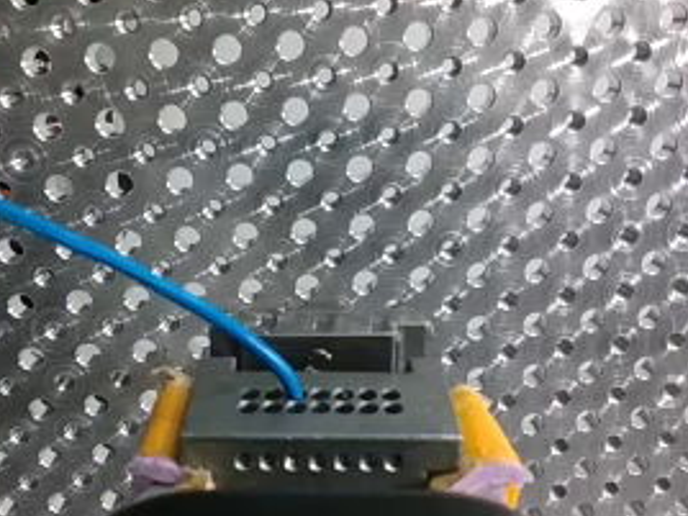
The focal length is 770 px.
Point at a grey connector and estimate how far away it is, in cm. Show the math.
Position in the image: (324, 440)
Opposite edges: (188, 406), (450, 406)
Size in the image = 450 - 188 = 262 px
True size ≈ 4.5 cm
Depth = focal length × true size / size in the image = 770 × 4.5 / 262 = 13.2 cm
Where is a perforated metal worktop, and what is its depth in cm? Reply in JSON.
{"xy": [663, 157], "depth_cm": 25.8}
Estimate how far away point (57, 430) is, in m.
0.29
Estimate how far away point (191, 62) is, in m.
0.24
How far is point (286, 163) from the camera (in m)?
0.26
